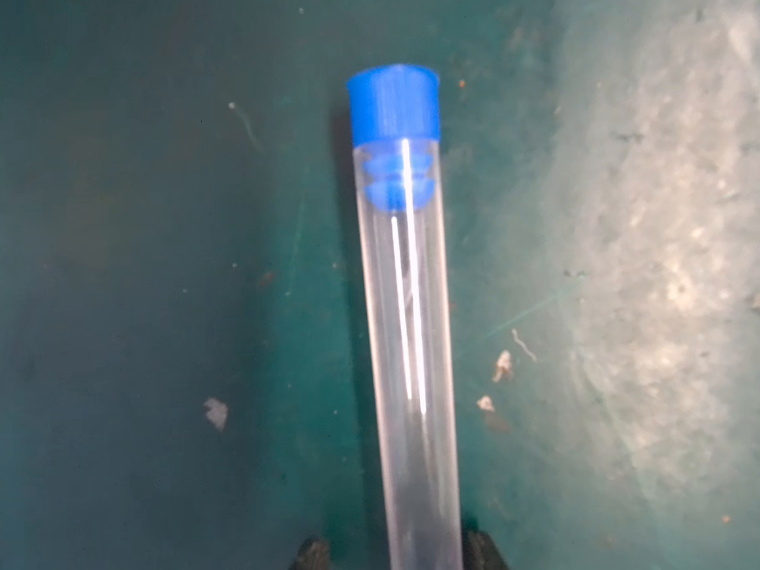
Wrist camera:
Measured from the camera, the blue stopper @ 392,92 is 7.2 centimetres away.
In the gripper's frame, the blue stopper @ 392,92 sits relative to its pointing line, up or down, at 8.3 centimetres up.
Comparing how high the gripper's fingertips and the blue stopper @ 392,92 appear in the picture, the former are lower.
